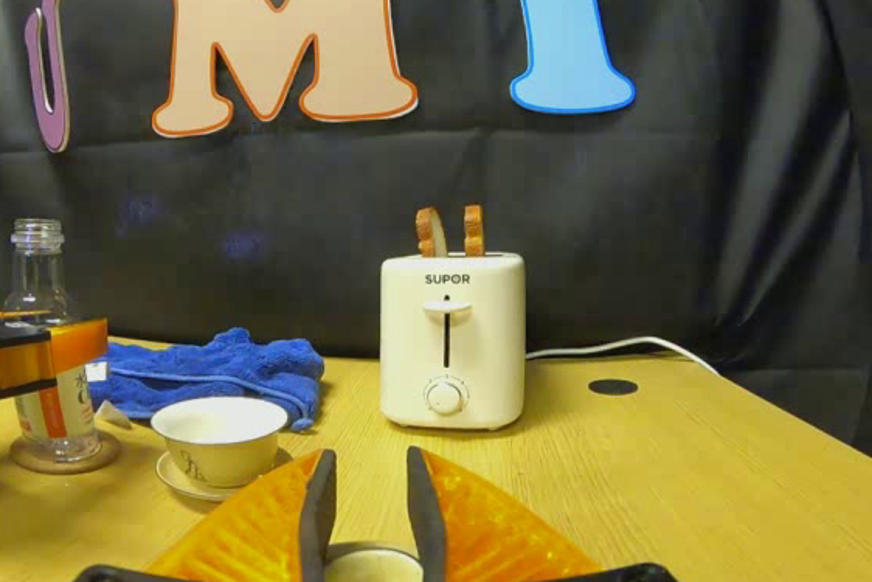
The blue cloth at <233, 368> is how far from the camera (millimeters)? Close to 432 millimeters.
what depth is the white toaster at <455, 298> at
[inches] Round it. 16 inches or so.
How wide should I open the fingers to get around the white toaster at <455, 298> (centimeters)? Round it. About 12 centimeters.
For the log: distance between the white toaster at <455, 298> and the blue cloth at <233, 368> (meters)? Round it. Roughly 0.22 meters.
